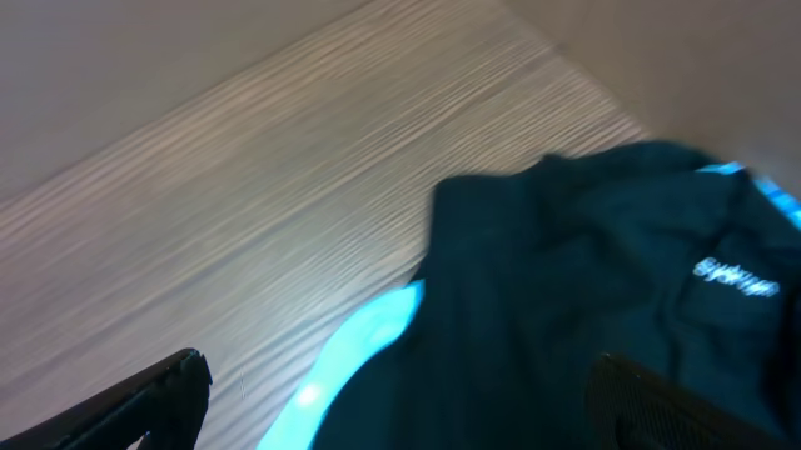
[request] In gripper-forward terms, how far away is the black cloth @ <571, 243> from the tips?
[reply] About 20.3 centimeters.
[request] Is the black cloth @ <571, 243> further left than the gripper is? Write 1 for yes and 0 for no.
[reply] 0
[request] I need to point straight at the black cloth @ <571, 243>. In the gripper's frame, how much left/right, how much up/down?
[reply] 13.1 centimeters right and 7.1 centimeters down.
